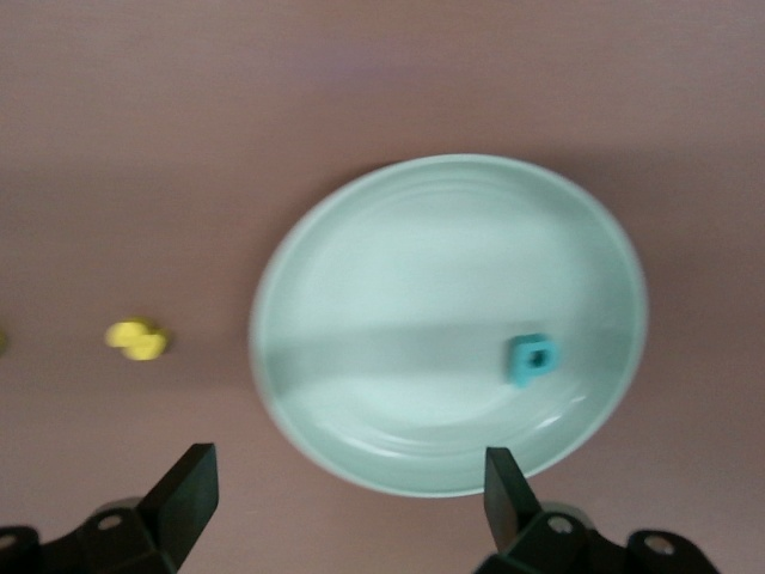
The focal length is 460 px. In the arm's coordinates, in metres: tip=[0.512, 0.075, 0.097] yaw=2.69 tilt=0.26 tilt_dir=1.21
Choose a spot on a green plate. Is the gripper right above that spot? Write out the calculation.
Green plate: pixel (407, 276)
Where the gripper would land: (359, 331)
Error right in the picture: about 0.027 m
Error up in the picture: about 0.032 m
Picture right, in the arm's axes = (cos(yaw), sin(yaw)) = (cos(2.69), sin(2.69)) = (-0.900, 0.436)
Picture up, in the arm's axes = (-sin(yaw), cos(yaw)) = (-0.436, -0.900)
Move = error right * picture right + error up * picture up = 0.027 * (-0.900, 0.436) + 0.032 * (-0.436, -0.900) = (-0.038, -0.017) m
Goal = tip + move = (0.512, 0.075) + (-0.038, -0.017) = (0.474, 0.058) m
Length of the move = sqrt((-0.038)^2 + (-0.017)^2) = 0.042 m
Lined up (within 0.02 m)? 0.042 >= 0.02, so no
